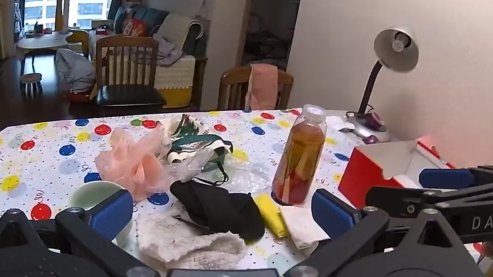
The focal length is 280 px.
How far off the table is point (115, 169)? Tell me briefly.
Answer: Relative to the table, the height of point (115, 169) is 0.068 meters.
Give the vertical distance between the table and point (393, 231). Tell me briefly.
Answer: Relative to the table, the height of point (393, 231) is 0.254 meters.
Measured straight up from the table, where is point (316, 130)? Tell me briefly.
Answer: Measured up from the table, point (316, 130) is at 0.146 meters.
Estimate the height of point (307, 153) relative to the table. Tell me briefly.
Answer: Point (307, 153) is 0.108 meters above the table.
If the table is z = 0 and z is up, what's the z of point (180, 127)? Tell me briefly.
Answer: Point (180, 127) is 0.032 meters above the table.
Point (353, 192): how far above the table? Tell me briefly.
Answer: Measured up from the table, point (353, 192) is at 0.023 meters.
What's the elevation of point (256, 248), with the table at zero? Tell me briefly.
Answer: Relative to the table, the height of point (256, 248) is 0.000 meters.
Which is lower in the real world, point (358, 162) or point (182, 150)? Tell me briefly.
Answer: Of point (358, 162) and point (182, 150), point (182, 150) is lower.
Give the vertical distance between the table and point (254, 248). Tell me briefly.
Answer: Relative to the table, the height of point (254, 248) is 0.000 meters.
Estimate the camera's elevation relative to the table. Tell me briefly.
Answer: The camera is 0.312 meters above the table.
